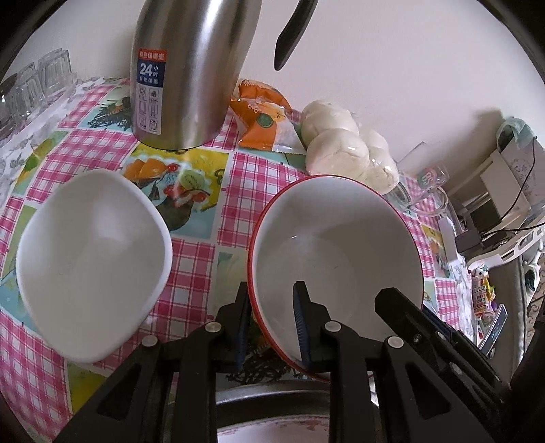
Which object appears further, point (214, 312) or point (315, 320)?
point (214, 312)

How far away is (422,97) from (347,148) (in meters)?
0.321

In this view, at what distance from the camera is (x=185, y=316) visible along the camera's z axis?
143mm

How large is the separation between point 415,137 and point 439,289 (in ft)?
1.174

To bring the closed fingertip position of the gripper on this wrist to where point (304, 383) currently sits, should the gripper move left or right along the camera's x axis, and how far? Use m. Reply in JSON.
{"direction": "right", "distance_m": 0.018}

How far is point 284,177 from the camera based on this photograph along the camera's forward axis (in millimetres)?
242

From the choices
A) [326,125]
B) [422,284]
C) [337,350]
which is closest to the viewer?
[337,350]

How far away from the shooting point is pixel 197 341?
0.224 ft

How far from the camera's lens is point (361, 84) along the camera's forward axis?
0.296m

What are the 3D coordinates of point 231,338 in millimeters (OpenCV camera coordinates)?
(-16, 41, 74)

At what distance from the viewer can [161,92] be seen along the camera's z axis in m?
0.139

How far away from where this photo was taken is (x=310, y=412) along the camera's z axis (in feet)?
0.298

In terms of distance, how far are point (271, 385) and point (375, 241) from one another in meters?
0.119

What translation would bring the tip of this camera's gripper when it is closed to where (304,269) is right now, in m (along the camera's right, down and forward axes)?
(0.024, -0.009, 0.022)

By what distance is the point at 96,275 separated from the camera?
0.408 feet

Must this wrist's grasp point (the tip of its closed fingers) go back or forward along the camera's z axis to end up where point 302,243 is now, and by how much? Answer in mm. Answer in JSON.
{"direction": "forward", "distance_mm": 24}

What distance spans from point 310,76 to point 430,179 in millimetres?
270

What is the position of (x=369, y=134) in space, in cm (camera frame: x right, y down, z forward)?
(14.4, -14.7, 25.9)

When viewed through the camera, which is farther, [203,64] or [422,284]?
[203,64]

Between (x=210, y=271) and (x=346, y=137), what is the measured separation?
20.4 cm

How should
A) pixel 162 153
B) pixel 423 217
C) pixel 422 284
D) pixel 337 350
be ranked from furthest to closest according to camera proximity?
pixel 423 217 > pixel 162 153 > pixel 422 284 > pixel 337 350

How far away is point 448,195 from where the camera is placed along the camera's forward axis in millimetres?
521

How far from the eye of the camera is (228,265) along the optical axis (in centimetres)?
17.4

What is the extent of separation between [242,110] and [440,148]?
0.535 meters

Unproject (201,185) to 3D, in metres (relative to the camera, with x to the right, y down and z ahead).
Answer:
(-0.071, -0.049, 0.199)

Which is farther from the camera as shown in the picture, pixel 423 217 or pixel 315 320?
pixel 423 217

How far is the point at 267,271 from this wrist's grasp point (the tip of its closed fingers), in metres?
0.014
